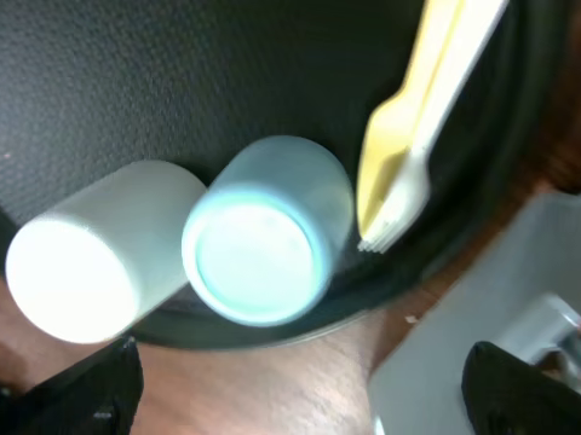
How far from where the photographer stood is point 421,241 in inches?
8.47

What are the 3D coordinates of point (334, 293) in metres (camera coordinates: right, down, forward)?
(0.026, 0.045, 0.233)

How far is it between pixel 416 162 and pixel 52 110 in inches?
8.14

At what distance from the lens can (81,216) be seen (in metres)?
0.15

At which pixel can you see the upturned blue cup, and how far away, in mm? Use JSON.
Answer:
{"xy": [268, 230], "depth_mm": 140}

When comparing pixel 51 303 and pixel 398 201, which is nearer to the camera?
pixel 51 303

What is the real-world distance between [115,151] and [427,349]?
0.683 feet

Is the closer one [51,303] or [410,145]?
[51,303]

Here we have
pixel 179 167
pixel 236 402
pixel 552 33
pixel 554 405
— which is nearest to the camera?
pixel 554 405

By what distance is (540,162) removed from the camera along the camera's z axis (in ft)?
0.66

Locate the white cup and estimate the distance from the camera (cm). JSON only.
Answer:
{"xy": [101, 261], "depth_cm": 15.2}

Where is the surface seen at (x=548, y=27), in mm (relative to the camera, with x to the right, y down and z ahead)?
(120, -88, 176)

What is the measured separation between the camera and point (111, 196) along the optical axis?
0.574 ft

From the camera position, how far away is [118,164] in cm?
23.3

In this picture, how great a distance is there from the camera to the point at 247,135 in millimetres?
216

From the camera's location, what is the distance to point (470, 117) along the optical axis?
0.20m

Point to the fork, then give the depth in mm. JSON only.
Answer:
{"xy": [404, 157], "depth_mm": 199}

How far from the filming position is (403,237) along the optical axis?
0.715 ft

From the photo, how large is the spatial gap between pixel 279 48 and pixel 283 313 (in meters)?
0.13

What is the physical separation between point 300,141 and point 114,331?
0.402 feet
